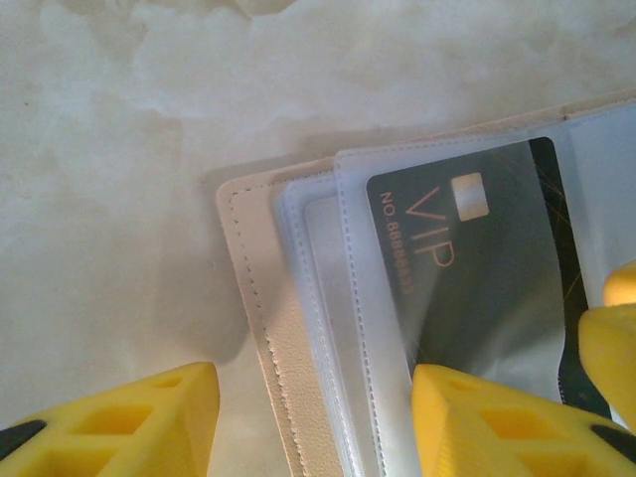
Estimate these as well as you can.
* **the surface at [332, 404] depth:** 0.102 metres
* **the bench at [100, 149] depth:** 0.097 metres
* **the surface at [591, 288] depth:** 0.106 metres
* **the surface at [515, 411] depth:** 0.070 metres
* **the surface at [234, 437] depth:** 0.100 metres
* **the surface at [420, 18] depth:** 0.111 metres
